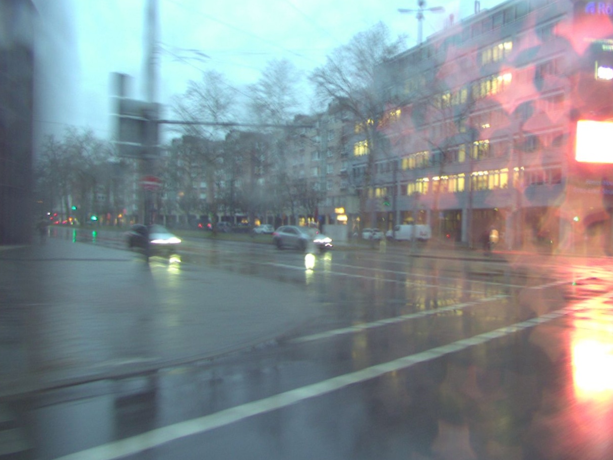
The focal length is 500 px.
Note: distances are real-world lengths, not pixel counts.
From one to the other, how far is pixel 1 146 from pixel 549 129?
45.1m

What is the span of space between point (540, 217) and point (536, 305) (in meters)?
44.9

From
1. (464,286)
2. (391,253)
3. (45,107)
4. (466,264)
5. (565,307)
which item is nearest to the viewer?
(45,107)

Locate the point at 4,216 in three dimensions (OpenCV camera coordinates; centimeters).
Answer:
(-1335, -57, 2133)

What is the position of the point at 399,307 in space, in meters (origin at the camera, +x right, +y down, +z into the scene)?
(1.87, 1.52, 10.36)

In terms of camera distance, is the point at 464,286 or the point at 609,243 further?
the point at 609,243

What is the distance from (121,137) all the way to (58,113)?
49.5ft

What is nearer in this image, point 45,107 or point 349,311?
point 45,107

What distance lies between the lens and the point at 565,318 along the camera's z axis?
9.27 metres

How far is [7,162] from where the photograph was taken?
2165cm

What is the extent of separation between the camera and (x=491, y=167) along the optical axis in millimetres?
54094

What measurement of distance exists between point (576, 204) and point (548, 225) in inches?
130

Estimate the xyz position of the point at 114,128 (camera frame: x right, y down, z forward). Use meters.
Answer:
(-7.64, -3.88, 19.51)

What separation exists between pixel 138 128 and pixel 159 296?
11286 mm

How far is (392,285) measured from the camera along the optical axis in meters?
13.8

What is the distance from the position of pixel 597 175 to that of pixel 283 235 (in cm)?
3013

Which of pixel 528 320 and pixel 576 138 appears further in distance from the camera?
pixel 576 138

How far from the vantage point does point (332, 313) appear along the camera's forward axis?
9.42 m

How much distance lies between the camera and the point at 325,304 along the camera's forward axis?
10322 millimetres

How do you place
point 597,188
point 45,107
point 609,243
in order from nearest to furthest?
point 45,107 < point 597,188 < point 609,243

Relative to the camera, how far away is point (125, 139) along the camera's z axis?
19510 mm

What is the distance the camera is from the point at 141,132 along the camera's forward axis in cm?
1969

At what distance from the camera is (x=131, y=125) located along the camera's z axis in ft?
64.6
